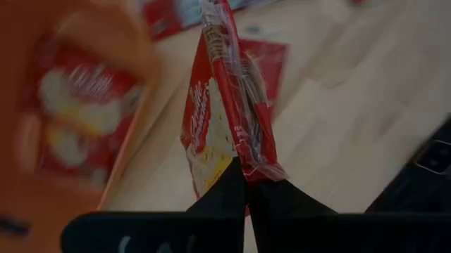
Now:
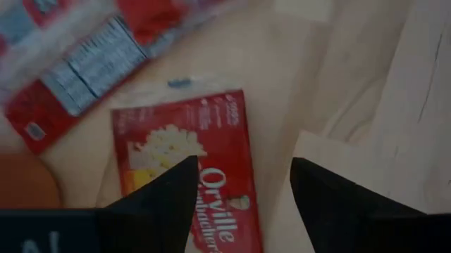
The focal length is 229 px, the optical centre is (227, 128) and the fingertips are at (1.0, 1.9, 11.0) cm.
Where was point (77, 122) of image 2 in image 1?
[182, 31]
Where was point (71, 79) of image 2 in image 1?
[190, 5]
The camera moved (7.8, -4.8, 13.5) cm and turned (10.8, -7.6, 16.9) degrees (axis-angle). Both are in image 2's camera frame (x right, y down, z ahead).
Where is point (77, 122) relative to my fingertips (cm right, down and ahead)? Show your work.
In image 1: (182, 31)
Lens distortion: small
Corrected for the turn = (182, 31) rotated by (-10.8, 7.6, -16.9) degrees = (196, 91)
Shift in x = 196 − 77 = 119 px
Pixels from centre = 196 − 227 = -31 px
Depth = (focal length × move right − pixels from centre × move ahead) / shift = (229 × 7.8 − (-31) × 13.5) / 119 = (1786.2 − (-418.5)) / 119 = 2204.7 / 119 = 18.5 cm
Right of the camera = (x − centre x) × depth / focal length = (77 − 227) × 18.5 / 229 = -12.1 cm
Down from the camera = (y − centre y) × depth / focal length = (122 − 128) × 18.5 / 229 = -0.5 cm
Offset = (right, down, depth) − fingertips = (-12.1, -0.5, 18.5) − (1.0, 1.9, 11.0) = (-13.1, -2.4, 7.5) cm
Is that point where the fingertips would close? no
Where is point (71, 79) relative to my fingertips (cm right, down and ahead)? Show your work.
In image 1: (190, 5)
Lens distortion: small
Corrected for the turn = (190, 5) rotated by (-10.8, 7.6, -16.9) degrees = (197, 67)
Shift in x = 197 − 71 = 126 px
Pixels from centre = 197 − 227 = -30 px
Depth = (focal length × move right − pixels from centre × move ahead) / shift = (229 × 7.8 − (-30) × 13.5) / 126 = (1786.2 − (-405)) / 126 = 2191.2 / 126 = 17.4 cm
Right of the camera ≈ -11.9 cm
Down from the camera ≈ -3.9 cm
Offset = (right, down, depth) − fingertips = (-11.9, -3.9, 17.4) − (1.0, 1.9, 11.0) = (-12.9, -5.8, 6.4) cm
Is that point where the fingertips would close? no
